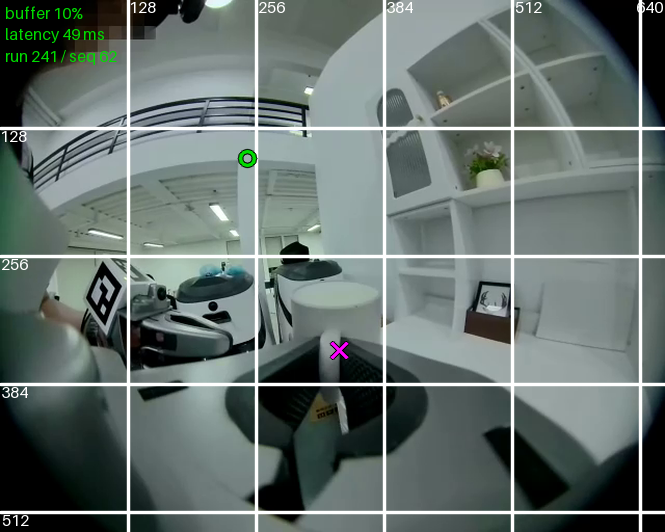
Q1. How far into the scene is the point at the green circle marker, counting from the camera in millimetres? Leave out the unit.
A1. 1540

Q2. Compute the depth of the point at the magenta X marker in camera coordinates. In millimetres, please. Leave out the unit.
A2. 101

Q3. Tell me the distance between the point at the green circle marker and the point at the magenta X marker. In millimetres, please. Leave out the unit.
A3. 2224

